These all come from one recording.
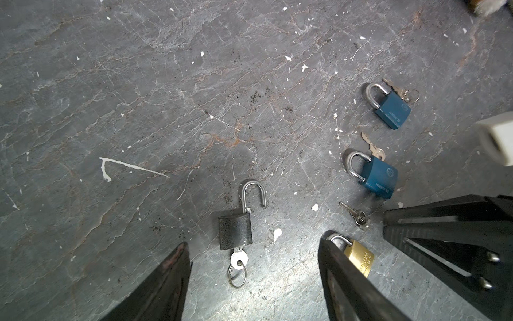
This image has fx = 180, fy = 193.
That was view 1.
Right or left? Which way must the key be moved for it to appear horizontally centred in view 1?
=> left
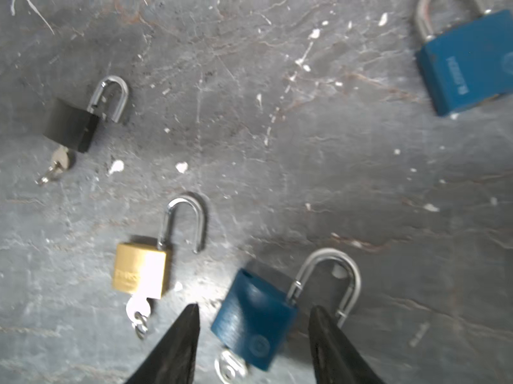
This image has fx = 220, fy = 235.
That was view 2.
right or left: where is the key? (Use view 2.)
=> left
